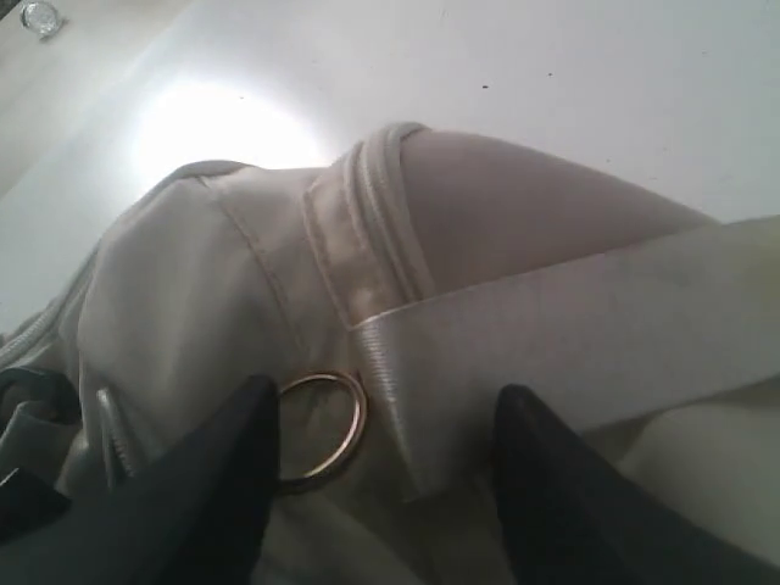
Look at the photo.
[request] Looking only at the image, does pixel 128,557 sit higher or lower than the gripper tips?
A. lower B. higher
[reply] A
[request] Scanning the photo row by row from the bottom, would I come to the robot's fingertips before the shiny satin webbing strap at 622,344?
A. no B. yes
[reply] B
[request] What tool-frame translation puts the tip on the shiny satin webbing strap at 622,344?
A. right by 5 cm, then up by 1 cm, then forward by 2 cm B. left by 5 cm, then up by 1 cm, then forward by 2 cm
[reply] A
